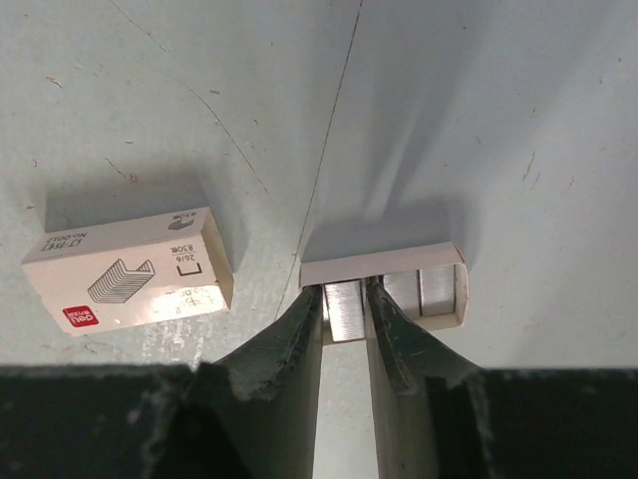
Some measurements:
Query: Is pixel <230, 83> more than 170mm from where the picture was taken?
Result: No
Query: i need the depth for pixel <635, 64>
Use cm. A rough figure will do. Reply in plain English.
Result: Pixel <635, 64> lies at roughly 12cm from the camera.
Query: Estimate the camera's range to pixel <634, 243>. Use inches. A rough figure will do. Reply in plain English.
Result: In camera coordinates, pixel <634, 243> has a depth of 6in.
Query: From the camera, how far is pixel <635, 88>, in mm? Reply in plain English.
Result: Along the camera's viewing axis, pixel <635, 88> is 124mm out.
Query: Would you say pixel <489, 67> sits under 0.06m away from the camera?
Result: No
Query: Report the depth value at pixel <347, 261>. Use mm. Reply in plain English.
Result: The distance from the camera to pixel <347, 261> is 150mm.
